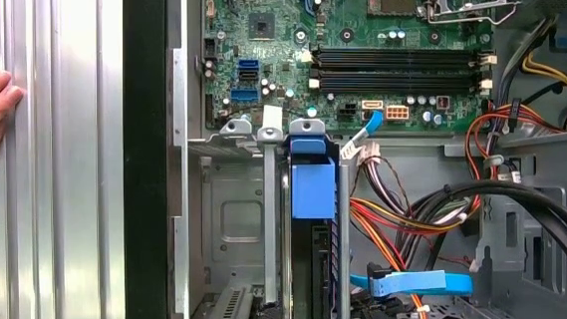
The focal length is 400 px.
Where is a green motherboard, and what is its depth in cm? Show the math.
Location: (315, 33)
Edge pixels: (203, 33), (491, 33)
Size in the image = 491 - 203 = 288 px
Actual size: about 24.2 cm
Distance = focal length * actual size / size in the image = 400 * 24.2 / 288 = 33.6 cm
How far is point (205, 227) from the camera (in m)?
0.340
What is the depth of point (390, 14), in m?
0.327
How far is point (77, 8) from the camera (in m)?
0.340
